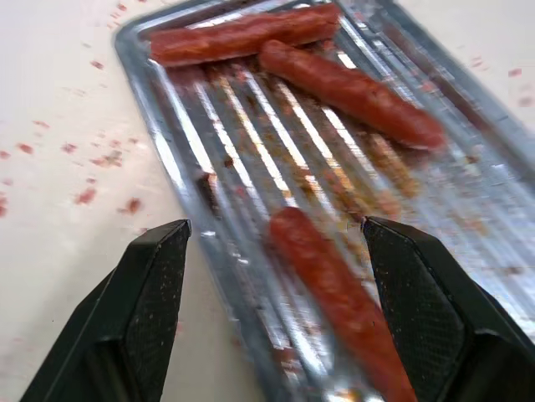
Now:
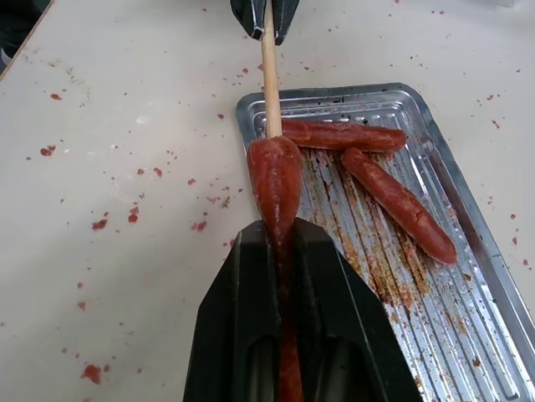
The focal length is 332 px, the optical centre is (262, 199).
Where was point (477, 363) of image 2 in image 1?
[516, 271]
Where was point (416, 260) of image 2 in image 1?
[395, 158]
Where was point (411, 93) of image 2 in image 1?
out of view
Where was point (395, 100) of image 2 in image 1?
out of view
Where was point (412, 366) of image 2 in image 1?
hidden
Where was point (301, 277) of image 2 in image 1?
on the gripper
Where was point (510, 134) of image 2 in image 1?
out of view
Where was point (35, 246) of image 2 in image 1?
out of view
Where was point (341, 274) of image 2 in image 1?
on the gripper
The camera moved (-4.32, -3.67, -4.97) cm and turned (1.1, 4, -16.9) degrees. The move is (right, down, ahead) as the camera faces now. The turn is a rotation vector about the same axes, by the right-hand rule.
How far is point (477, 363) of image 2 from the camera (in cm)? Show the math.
Match in image 1: (516, 271)
Lens distortion: small
Corrected for the turn = (516, 271) rotated by (-1.1, -4, 16.9) degrees = (452, 339)
Shift in x = 452 - 477 = -25 px
Pixels from centre = 452 - 262 = 190 px
Depth = (focal length · move right - pixels from centre · move ahead) / shift = (332 · (-4.32) - 190 · (-4.97)) / (-25) = (-1434.24 - (-944.3)) / (-25) = -489.94 / (-25) = 19.6 cm
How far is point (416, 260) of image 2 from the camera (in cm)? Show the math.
Match in image 1: (395, 158)
Lens distortion: small
Corrected for the turn = (395, 158) rotated by (-1.1, -4, 16.9) degrees = (374, 201)
Shift in y = 201 - 260 = -59 px
Pixels from centre = 201 - 199 = 2 px
Depth = (focal length · move down - pixels from centre · move ahead) / shift = (332 · (-3.67) - 2 · (-4.97)) / (-59) = (-1218.44 - (-9.94)) / (-59) = -1208.5 / (-59) = 20.5 cm
